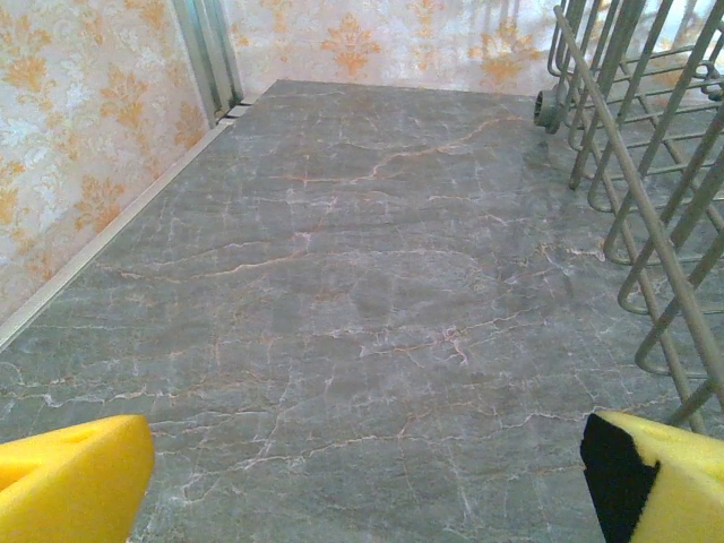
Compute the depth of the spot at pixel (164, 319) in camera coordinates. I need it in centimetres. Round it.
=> The camera is 24 centimetres from the spot at pixel (164, 319).
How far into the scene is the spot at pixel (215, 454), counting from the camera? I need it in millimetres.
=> Around 183 millimetres.
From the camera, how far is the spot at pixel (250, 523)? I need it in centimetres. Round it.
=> Its depth is about 16 centimetres.
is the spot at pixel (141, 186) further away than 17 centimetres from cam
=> yes
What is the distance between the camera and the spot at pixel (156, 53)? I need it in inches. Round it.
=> About 16 inches from the camera.
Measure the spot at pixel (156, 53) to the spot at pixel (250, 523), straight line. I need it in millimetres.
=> Somewhere around 406 millimetres.
